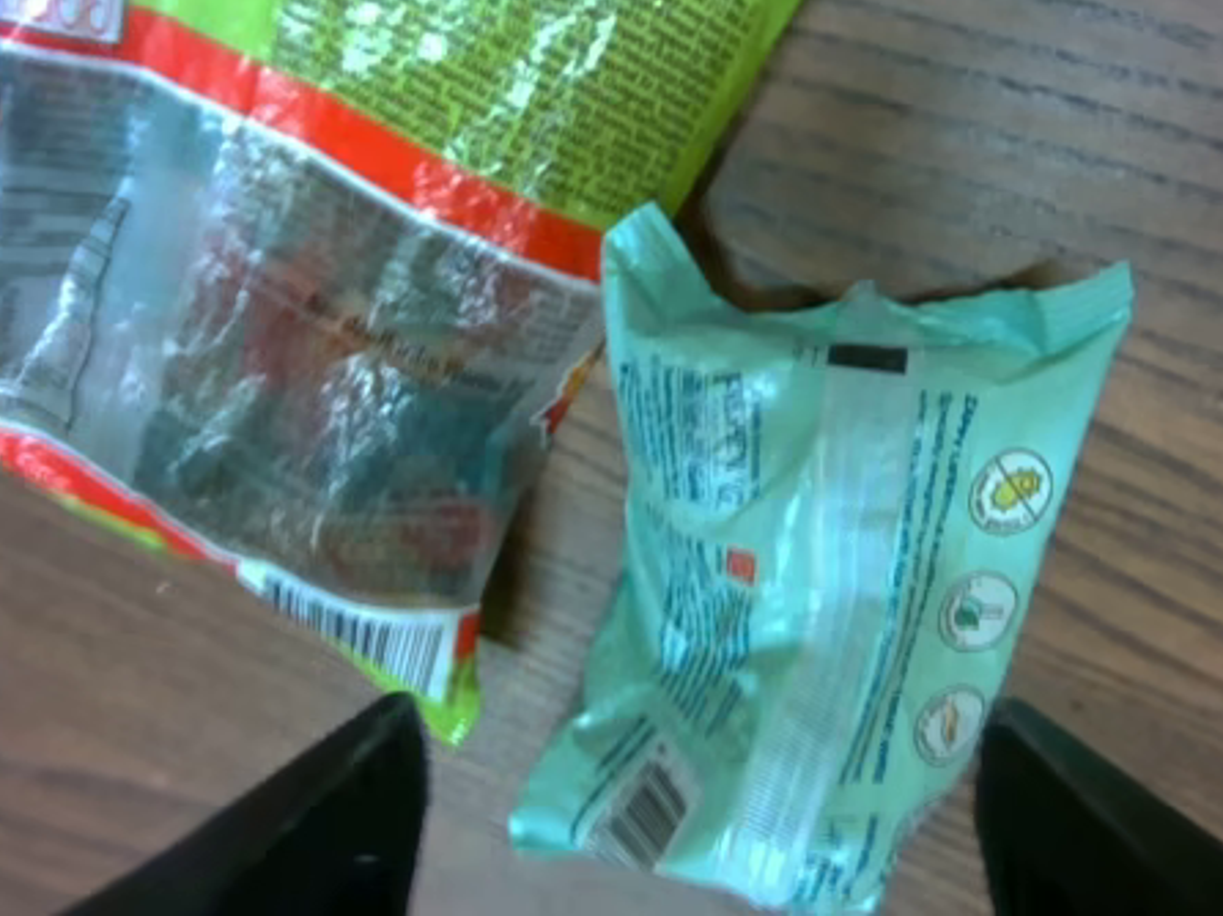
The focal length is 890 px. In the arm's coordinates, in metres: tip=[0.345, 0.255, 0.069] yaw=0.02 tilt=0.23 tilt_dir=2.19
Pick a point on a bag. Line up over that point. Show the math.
Bag: at (231, 300)
Where the gripper would land: (732, 585)
Offset right in the picture ≈ -0.077 m
Offset up in the picture ≈ 0.042 m
Picture right, in the arm's axes = (cos(yaw), sin(yaw)) = (cos(0.02), sin(0.02)) = (1.000, 0.020)
Picture up, in the arm's axes = (-sin(yaw), cos(yaw)) = (-0.020, 1.000)
Move = offset right × picture right + offset up × picture up = -0.077 × (1.000, 0.020) + 0.042 × (-0.020, 1.000) = (-0.078, 0.040) m
Target = tip + move = (0.345, 0.255) + (-0.078, 0.040) = (0.267, 0.295) m
Distance to move = √((-0.078)² + 0.040²) = 0.088 m
Lined up already (within 0.02 m)? 0.088 ≥ 0.02, so no
